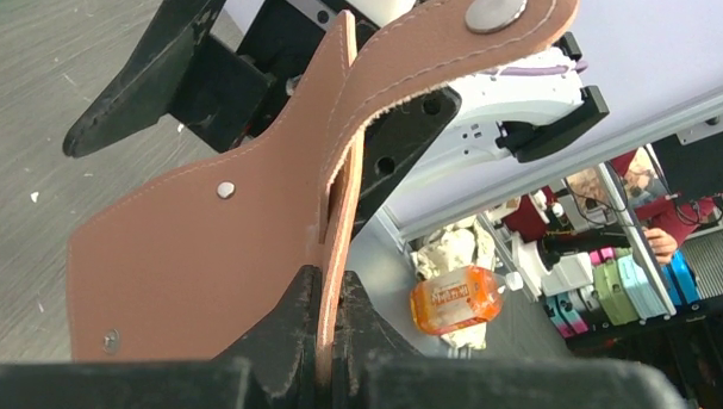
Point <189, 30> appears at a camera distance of 8.7 in.
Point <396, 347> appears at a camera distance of 3.3 in.
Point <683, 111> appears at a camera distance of 33.4 in.
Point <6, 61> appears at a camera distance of 19.3 in.
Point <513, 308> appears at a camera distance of 176.4 in.
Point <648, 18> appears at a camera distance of 31.1 in.
